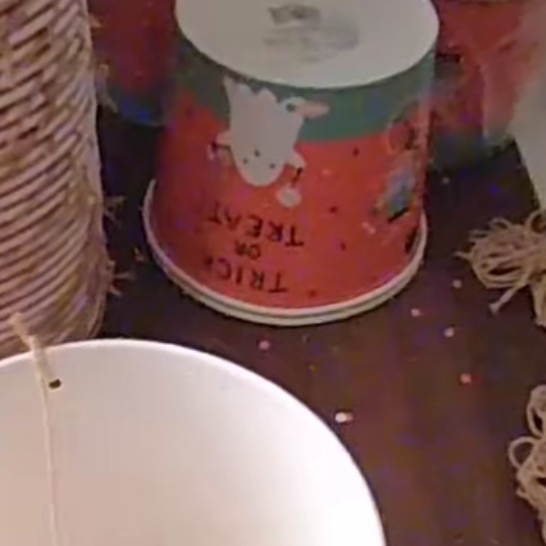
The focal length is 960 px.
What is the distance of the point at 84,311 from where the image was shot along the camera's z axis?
492 millimetres

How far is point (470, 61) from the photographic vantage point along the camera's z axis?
563 millimetres

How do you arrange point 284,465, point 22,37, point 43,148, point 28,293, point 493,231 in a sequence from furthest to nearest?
point 493,231
point 28,293
point 43,148
point 22,37
point 284,465

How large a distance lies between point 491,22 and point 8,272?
0.991 feet

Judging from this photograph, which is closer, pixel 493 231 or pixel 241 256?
pixel 241 256

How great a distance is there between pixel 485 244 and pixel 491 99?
92 millimetres

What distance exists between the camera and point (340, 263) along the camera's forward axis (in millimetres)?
503

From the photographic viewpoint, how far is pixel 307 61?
466 mm

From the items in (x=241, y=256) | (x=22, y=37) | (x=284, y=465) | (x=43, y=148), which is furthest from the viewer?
(x=241, y=256)

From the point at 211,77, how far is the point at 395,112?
0.089 meters

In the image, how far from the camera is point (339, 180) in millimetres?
471

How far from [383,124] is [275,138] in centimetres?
5.3

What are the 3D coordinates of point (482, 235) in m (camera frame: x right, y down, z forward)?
(0.125, -0.022, 0.576)

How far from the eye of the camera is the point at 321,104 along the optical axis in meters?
0.447

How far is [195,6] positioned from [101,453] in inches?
9.39

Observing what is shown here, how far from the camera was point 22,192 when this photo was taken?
1.324 feet

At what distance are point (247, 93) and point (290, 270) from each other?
10.1 cm

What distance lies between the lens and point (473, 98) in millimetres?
586

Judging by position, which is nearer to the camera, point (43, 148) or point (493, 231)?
point (43, 148)

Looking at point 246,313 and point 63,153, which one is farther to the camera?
point 246,313

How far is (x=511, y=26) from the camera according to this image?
554mm

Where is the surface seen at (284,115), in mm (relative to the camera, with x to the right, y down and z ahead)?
(5, -73, 447)

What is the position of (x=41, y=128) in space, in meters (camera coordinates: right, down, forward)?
(-0.095, -0.059, 0.395)
